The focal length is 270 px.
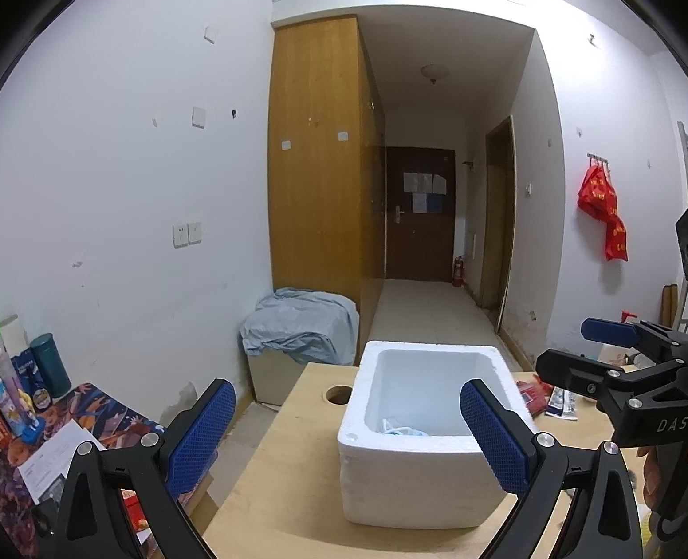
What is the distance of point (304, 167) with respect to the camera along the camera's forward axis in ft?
5.17

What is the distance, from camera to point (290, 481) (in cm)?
28.6

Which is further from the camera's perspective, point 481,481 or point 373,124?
point 373,124

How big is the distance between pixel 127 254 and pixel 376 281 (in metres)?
2.28

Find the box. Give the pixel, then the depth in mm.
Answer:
[434,490], 178 mm

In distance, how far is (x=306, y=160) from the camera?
5.126 feet

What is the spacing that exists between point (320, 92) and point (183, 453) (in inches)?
72.75

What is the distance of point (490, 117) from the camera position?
2.28 m

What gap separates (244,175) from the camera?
1.37 m

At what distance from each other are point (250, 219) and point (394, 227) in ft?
9.45

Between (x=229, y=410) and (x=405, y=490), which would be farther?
(x=405, y=490)

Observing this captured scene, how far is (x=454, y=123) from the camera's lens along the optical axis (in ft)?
11.15

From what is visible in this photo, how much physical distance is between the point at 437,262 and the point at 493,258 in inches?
51.75

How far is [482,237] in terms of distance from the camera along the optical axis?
114.99 inches

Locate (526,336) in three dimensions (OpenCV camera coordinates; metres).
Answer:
(1.380, 0.400, 1.700)

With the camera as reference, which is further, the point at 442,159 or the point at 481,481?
the point at 442,159

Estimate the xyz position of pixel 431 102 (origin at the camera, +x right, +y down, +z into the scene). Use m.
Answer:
(1.127, -2.358, 2.922)

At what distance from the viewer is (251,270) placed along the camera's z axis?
5.009 ft
